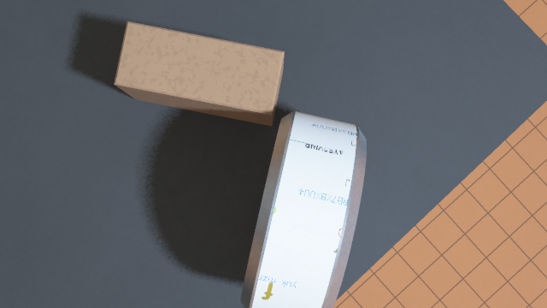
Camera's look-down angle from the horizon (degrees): 87
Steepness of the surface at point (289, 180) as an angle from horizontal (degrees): 17
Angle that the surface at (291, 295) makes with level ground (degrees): 42
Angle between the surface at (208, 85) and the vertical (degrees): 90
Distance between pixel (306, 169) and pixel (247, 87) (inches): 2.1
